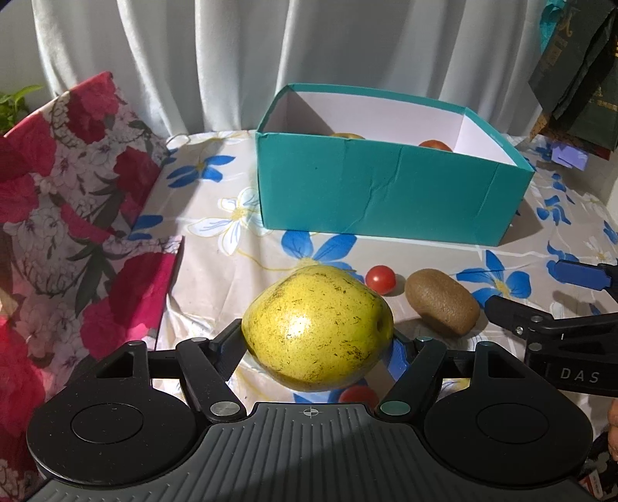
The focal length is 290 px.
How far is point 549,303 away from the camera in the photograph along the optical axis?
24.2 centimetres

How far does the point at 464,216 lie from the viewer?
0.273 metres

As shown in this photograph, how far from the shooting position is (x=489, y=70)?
17.09 inches

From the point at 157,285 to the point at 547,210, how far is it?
579 mm

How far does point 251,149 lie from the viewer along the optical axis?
437 mm

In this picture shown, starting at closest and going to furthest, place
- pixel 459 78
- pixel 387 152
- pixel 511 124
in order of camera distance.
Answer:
pixel 387 152 → pixel 459 78 → pixel 511 124

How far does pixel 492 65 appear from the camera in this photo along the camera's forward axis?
423 millimetres

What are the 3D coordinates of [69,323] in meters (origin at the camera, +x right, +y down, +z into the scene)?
(-0.234, 0.067, 0.204)

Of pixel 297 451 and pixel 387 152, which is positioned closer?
pixel 297 451

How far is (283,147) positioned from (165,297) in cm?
17.0

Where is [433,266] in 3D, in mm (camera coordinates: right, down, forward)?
(128, 12, 279)

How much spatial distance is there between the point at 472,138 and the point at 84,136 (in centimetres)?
53.2

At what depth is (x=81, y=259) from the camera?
0.237 meters

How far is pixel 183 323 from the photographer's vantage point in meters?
0.223

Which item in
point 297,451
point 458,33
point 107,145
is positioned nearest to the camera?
point 297,451

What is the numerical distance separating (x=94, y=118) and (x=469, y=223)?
1.547 feet

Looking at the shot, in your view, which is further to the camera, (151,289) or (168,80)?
(168,80)

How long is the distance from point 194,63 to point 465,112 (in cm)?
46.0

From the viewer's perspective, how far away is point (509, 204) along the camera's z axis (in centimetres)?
25.6

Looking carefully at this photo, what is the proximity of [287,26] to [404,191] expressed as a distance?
34.0cm

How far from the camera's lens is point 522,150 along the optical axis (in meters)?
0.555

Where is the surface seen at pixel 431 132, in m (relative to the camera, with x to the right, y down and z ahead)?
(0.195, -0.195, 0.403)

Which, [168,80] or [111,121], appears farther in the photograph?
[168,80]
